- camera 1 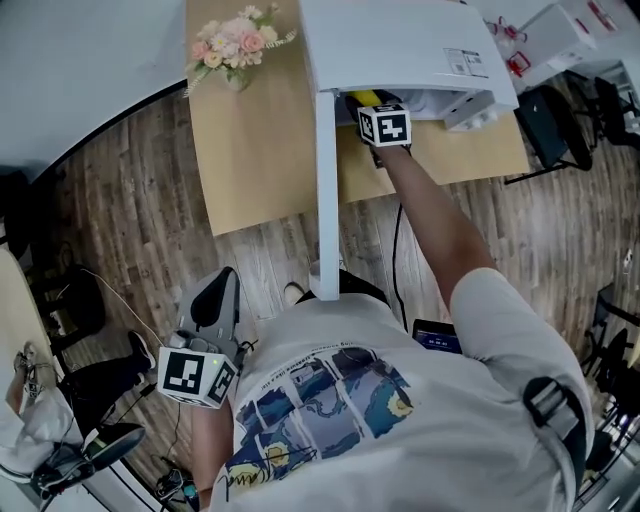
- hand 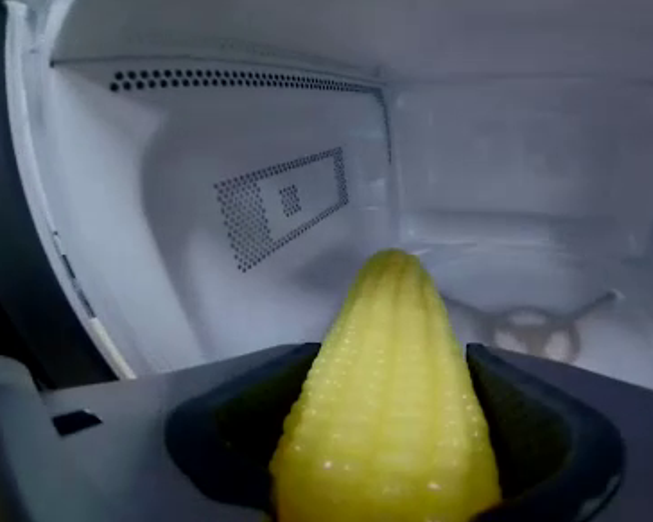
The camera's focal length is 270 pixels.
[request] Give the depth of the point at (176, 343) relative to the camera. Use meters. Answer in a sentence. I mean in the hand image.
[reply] It's 0.104 metres away.
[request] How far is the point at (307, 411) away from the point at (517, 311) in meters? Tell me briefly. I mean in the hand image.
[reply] About 0.177 metres apart.
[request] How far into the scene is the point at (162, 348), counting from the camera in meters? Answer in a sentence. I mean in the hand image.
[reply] I'd say 0.100 metres.
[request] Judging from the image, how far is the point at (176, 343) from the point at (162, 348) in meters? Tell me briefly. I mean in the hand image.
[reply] 0.006 metres or so.
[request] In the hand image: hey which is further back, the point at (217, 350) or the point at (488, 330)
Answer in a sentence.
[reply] The point at (488, 330) is farther.
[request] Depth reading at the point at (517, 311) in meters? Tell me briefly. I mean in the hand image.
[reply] Roughly 0.173 metres.
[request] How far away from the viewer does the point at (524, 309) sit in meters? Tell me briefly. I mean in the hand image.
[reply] Somewhere near 0.171 metres.
